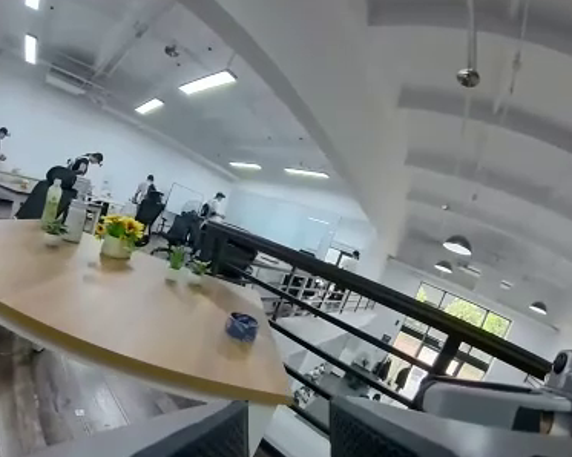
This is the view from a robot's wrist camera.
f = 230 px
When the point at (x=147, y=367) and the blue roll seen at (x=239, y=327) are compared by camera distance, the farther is the blue roll seen at (x=239, y=327).
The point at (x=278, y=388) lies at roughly thirty-seven centimetres from the camera.
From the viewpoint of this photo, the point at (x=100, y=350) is twenty-nine centimetres away.
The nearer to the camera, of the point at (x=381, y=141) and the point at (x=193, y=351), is the point at (x=193, y=351).
